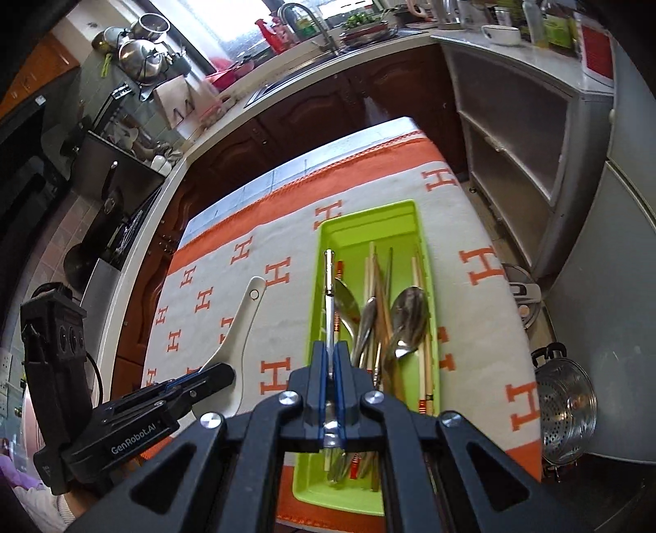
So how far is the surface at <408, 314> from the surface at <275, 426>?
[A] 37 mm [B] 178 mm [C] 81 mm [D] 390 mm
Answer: B
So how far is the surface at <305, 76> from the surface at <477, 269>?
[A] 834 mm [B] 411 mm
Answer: A
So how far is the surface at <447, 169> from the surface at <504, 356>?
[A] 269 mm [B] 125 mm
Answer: A
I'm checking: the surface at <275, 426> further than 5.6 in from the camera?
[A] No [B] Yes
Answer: A
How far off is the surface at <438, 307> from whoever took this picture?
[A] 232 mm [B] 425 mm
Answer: A
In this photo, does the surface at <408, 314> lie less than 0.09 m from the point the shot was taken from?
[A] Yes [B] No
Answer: B
